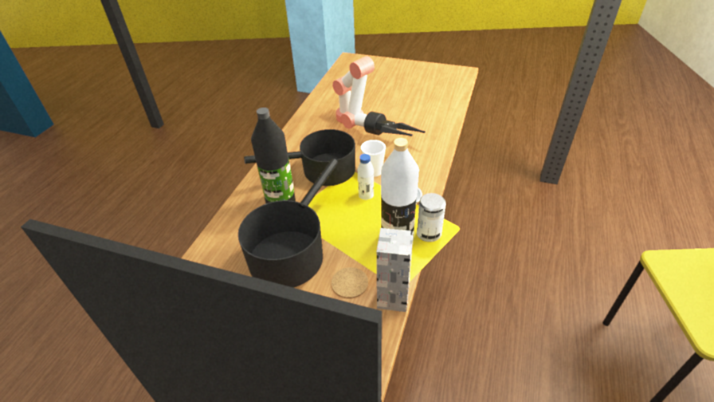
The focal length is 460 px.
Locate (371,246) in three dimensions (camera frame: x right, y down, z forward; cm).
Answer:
(3.9, 12.1, 120.5)

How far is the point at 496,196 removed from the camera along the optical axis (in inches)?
104.27

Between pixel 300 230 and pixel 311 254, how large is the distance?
16.9cm

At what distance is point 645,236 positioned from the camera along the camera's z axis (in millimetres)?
2386

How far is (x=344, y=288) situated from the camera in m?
1.106

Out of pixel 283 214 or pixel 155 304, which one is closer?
pixel 155 304

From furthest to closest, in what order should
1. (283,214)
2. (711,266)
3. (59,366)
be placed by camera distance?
1. (59,366)
2. (711,266)
3. (283,214)

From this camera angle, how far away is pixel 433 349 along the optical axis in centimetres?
195.6

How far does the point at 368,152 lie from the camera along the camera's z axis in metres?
1.416

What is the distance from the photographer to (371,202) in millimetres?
1329

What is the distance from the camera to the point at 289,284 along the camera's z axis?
3.622ft

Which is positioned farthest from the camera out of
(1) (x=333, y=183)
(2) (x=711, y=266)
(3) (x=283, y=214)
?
(2) (x=711, y=266)

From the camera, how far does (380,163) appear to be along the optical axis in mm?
1386

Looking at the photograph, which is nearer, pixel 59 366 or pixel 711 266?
pixel 711 266

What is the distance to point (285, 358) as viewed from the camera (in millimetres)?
779

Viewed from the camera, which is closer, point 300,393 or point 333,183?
point 300,393

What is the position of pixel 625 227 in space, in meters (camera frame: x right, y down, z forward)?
(1.438, 0.143, 2.436)

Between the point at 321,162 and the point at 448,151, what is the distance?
1.453ft

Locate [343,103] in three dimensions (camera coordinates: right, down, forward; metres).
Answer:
(-0.046, -0.342, 1.597)

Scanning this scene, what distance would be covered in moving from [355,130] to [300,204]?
1.733 ft

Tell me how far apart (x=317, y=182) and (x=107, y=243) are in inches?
22.52

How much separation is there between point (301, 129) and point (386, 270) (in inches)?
32.06

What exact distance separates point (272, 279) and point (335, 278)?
5.98 inches
